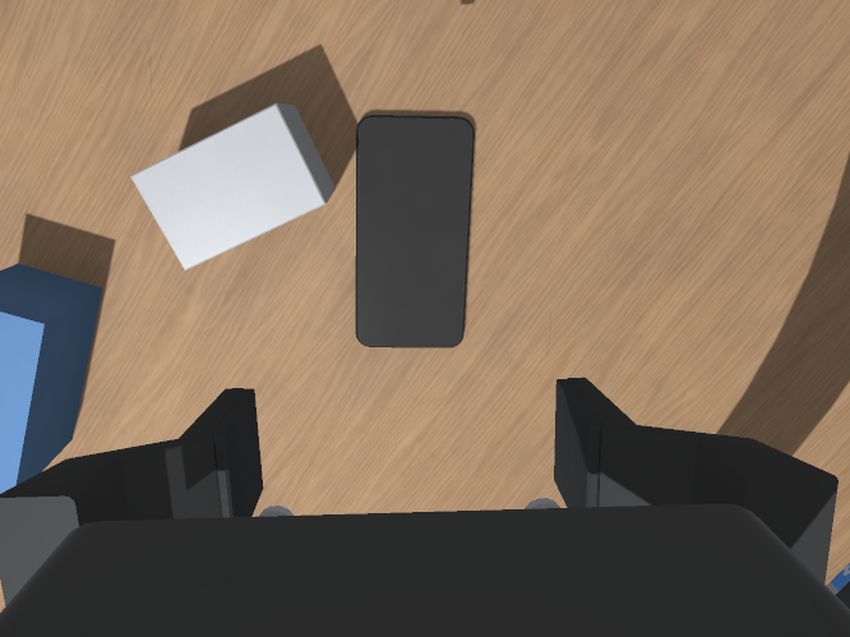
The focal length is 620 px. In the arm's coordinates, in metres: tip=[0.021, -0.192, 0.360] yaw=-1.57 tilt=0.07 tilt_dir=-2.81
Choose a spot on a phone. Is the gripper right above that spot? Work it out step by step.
Phone: at (412, 229)
Going straight down, the gripper lands at: (390, 223)
Gap right in the picture ~ 0.014 m
Gap up in the picture ~ -0.004 m
Picture right, in the arm's axes = (cos(yaw), sin(yaw)) = (cos(-1.57), sin(-1.57)) = (0.001, -1.000)
Picture up, in the arm's axes = (-sin(yaw), cos(yaw)) = (1.000, 0.001)
Move = gap right * picture right + gap up * picture up = 0.014 * (0.001, -1.000) + (-0.004) * (1.000, 0.001) = (-0.004, -0.014) m
Target = tip + move = (0.021, -0.192) + (-0.004, -0.014) = (0.017, -0.206) m
Distance to move = sqrt((-0.004)**2 + (-0.014)**2) = 0.015 m
Lined up (within 0.02 m)? 0.015 < 0.02, so yes
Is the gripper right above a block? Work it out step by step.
Block: at (9, 375)
Going straight down, the gripper lands at: (390, 223)
Gap right in the picture ~ -0.213 m
Gap up in the picture ~ -0.064 m
Picture right, in the arm's axes = (cos(yaw), sin(yaw)) = (cos(-1.57), sin(-1.57)) = (0.001, -1.000)
Picture up, in the arm's axes = (-sin(yaw), cos(yaw)) = (1.000, 0.001)
Move = gap right * picture right + gap up * picture up = -0.213 * (0.001, -1.000) + (-0.064) * (1.000, 0.001) = (-0.064, 0.213) m
Target = tip + move = (0.021, -0.192) + (-0.064, 0.213) = (-0.043, 0.021) m
Distance to move = sqrt((-0.064)**2 + 0.213**2) = 0.222 m
Lined up (within 0.02 m)? 0.222 >= 0.02, so no
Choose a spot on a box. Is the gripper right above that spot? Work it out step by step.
Box: at (235, 184)
Going straight down, the gripper lands at: (390, 223)
Gap right in the picture ~ -0.079 m
Gap up in the picture ~ 0.034 m
Picture right, in the arm's axes = (cos(yaw), sin(yaw)) = (cos(-1.57), sin(-1.57)) = (0.001, -1.000)
Picture up, in the arm's axes = (-sin(yaw), cos(yaw)) = (1.000, 0.001)
Move = gap right * picture right + gap up * picture up = -0.079 * (0.001, -1.000) + 0.034 * (1.000, 0.001) = (0.034, 0.079) m
Target = tip + move = (0.021, -0.192) + (0.034, 0.079) = (0.055, -0.113) m
Distance to move = sqrt(0.034**2 + 0.079**2) = 0.086 m
Lined up (within 0.02 m)? 0.086 >= 0.02, so no
